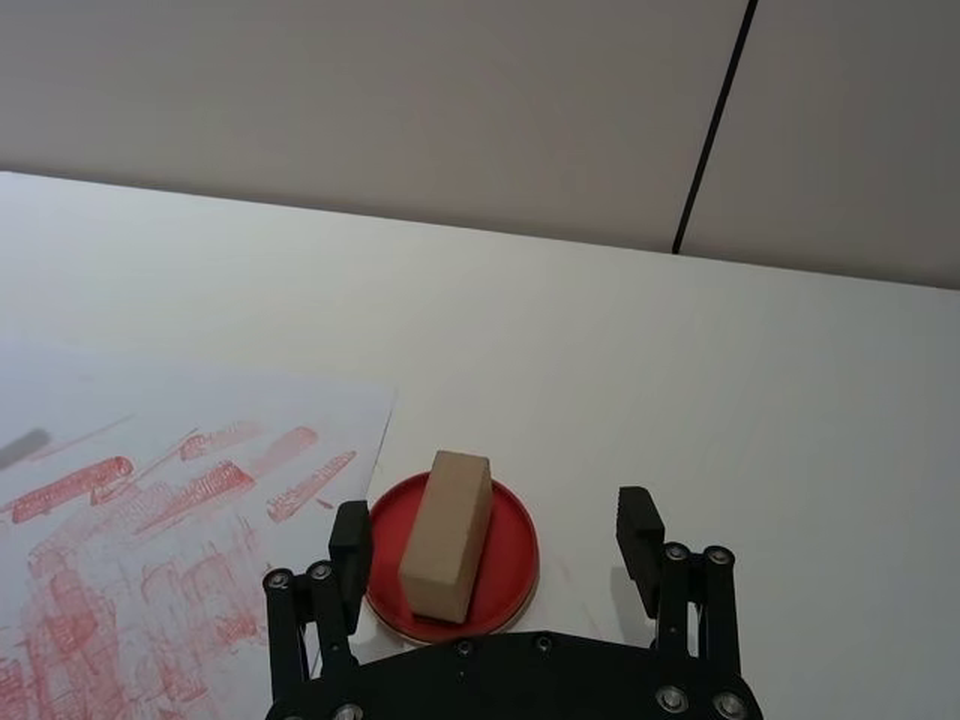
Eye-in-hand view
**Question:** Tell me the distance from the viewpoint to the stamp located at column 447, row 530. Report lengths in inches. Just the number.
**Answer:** 7.4

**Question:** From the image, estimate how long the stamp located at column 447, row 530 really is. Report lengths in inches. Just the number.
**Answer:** 2.1

